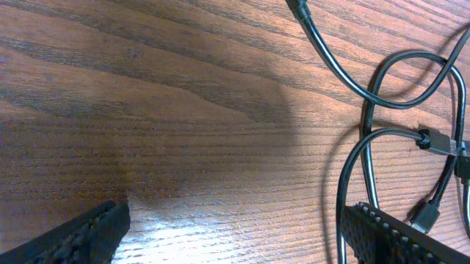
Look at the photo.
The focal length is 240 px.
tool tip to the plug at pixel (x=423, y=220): 16 centimeters
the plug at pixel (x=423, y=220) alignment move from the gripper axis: right by 13 centimeters, down by 6 centimeters
